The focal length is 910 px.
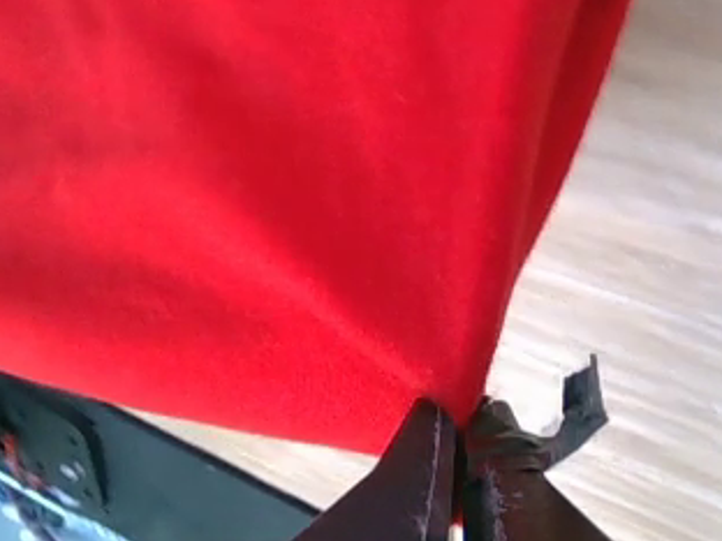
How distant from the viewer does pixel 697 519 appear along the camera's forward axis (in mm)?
282

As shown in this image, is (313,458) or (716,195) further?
(313,458)

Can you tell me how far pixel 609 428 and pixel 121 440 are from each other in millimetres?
291

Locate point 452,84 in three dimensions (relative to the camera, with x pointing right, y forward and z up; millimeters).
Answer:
(24, 240, 49)

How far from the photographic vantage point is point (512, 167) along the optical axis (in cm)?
22.2

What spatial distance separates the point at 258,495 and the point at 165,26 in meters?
0.233

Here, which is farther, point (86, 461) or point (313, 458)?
point (86, 461)

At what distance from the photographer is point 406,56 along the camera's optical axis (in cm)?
24.7

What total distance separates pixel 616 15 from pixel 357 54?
0.075 meters

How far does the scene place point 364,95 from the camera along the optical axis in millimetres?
258

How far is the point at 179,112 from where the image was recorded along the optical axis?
286 mm

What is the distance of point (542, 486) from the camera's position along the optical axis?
0.330 feet

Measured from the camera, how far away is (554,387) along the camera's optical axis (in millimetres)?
292

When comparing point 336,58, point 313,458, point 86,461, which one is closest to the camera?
point 336,58

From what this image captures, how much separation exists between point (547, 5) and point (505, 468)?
138 mm

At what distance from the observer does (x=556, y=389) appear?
292 millimetres

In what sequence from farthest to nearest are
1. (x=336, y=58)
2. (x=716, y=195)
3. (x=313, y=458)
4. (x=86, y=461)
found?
(x=86, y=461), (x=313, y=458), (x=336, y=58), (x=716, y=195)

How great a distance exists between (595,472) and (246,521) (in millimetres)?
214

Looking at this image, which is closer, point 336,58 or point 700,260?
point 700,260

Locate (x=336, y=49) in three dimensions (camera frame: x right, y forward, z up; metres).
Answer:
(-0.006, 0.260, 0.062)

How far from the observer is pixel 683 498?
281 millimetres

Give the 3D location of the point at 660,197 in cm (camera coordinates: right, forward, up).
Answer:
(8.0, 23.6, 2.0)

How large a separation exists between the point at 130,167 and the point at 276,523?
21.6 cm
